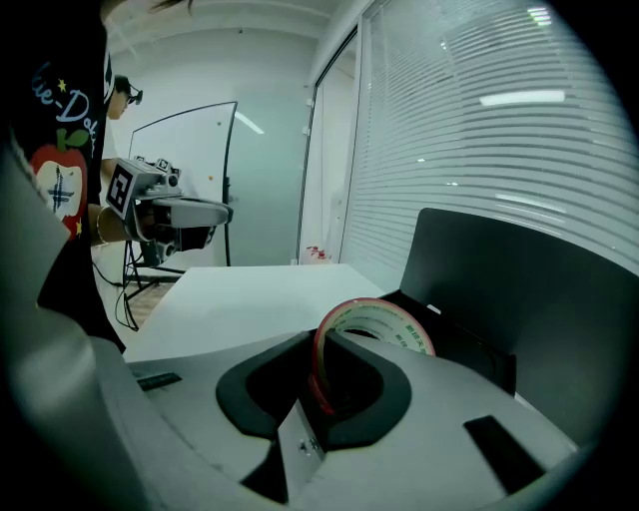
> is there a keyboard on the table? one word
No
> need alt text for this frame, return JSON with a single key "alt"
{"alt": "Fisheye wrist view of a gripper at a roll of tape over a white table, with window blinds on the right and people on the left"}
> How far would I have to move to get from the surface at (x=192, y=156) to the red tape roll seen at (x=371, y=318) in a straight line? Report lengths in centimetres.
approx. 128.3 cm
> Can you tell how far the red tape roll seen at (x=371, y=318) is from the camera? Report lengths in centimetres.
approx. 12.7 cm
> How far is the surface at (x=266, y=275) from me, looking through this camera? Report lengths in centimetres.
approx. 41.2 cm
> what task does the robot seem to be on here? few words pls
Gripping a roll of tape
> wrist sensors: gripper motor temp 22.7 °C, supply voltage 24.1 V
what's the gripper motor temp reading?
The gripper motor temperature reads 22.7 °C.
